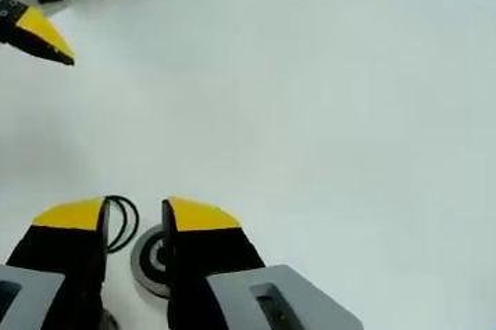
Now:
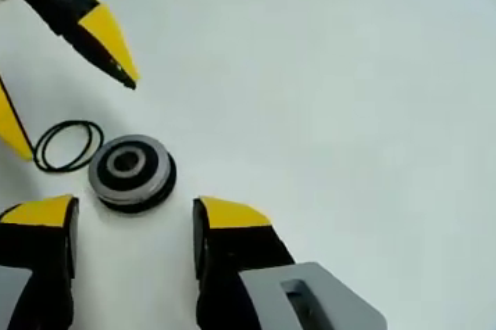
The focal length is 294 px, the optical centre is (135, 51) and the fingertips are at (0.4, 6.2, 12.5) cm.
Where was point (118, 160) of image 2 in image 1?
[158, 254]
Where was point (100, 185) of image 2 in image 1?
[141, 272]
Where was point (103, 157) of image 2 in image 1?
[145, 247]
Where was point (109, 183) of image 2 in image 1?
[149, 274]
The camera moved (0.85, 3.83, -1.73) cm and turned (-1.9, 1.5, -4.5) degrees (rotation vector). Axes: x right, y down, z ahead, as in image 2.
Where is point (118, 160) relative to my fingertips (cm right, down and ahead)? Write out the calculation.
In image 1: (158, 254)
Lens distortion: too large to triangulate
Estimated depth ≈ 14.1 cm
Right of the camera ≈ -0.9 cm
Down from the camera ≈ 5.5 cm
Offset = (right, down, depth) − fingertips = (-0.9, 5.5, 14.1) − (0.4, 6.2, 12.5) = (-1.3, -0.7, 1.6) cm
Between the fingers? no
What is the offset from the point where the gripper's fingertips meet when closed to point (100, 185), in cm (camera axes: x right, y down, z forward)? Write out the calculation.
In image 1: (141, 272)
Lens distortion: too large to triangulate
Estimated depth ≈ 13.1 cm
Right of the camera ≈ -1.7 cm
Down from the camera ≈ 6.5 cm
Offset = (right, down, depth) − fingertips = (-1.7, 6.5, 13.1) − (0.4, 6.2, 12.5) = (-2.1, 0.3, 0.6) cm
Between the fingers? maybe
